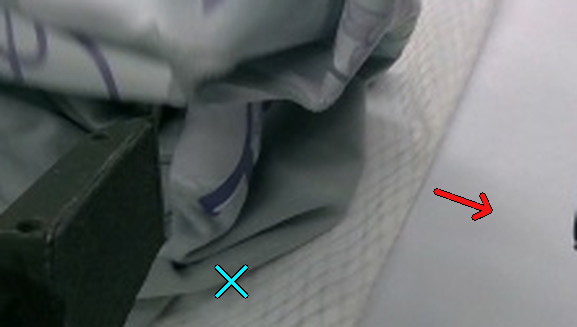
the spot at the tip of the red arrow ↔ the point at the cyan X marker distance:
94 millimeters
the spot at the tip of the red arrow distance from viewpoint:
201 millimeters
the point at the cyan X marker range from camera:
187 millimeters
